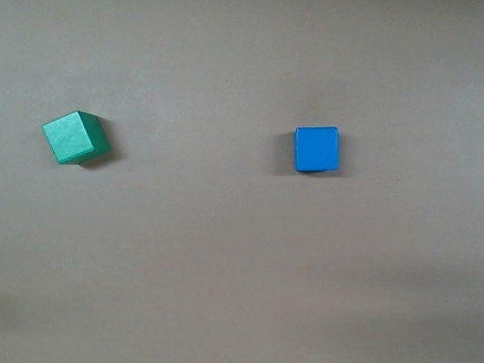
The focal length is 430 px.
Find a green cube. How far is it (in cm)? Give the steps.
Pixel: (76, 139)
Edge pixels: (52, 148), (101, 127)
Size in the image = √((101 - 52)² + (148 - 127)²) = 53 px
True size ≈ 6.3 cm
Depth = focal length × true size / size in the image = 430 × 6.3 / 53 = 51.1 cm
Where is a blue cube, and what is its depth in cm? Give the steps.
Pixel: (316, 142)
Edge pixels: (295, 149), (338, 149)
Size in the image = 338 - 295 = 43 px
True size ≈ 5.0 cm
Depth = focal length × true size / size in the image = 430 × 5.0 / 43 = 50.0 cm
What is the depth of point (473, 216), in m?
0.558
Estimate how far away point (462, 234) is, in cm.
56.2
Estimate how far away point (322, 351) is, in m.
0.588
